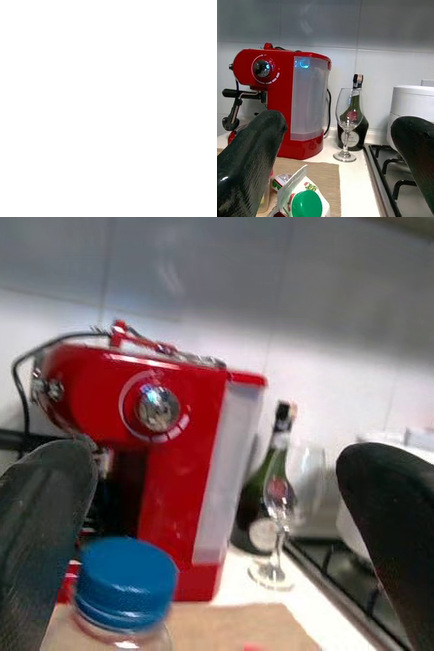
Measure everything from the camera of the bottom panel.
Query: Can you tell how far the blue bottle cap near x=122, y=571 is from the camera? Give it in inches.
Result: 5 in
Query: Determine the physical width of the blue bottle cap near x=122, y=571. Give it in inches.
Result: 1 in
